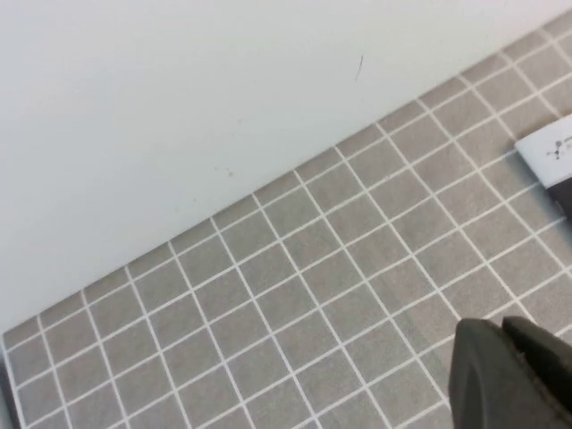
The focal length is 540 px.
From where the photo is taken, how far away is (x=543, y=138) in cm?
54.9

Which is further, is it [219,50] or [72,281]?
[72,281]

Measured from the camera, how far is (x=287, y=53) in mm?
450

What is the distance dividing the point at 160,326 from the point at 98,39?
0.303 m

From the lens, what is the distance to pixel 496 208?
1.759 ft

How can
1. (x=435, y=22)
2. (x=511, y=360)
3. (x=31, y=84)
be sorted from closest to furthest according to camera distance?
(x=511, y=360)
(x=31, y=84)
(x=435, y=22)

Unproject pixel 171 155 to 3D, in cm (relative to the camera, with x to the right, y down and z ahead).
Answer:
(-10.0, -5.9, 48.6)

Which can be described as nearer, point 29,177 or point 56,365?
point 29,177

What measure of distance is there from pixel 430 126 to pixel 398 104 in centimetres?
4.6

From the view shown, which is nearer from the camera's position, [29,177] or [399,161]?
[29,177]

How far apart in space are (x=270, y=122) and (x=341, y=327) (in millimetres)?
207

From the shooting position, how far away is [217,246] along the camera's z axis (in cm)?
58.9

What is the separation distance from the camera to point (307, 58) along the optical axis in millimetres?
467

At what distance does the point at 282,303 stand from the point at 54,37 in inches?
12.37

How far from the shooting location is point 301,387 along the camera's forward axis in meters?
0.496

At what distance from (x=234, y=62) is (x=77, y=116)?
12.7cm

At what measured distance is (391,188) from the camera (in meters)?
0.576

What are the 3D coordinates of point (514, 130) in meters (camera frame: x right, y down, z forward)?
(0.245, -0.097, 0.575)

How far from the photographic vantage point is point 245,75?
449mm

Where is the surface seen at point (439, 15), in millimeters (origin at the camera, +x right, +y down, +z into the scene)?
(144, -190, 501)

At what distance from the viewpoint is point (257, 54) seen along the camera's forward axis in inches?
17.18

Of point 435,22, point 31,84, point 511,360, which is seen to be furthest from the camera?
point 435,22

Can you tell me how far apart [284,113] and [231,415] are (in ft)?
0.934
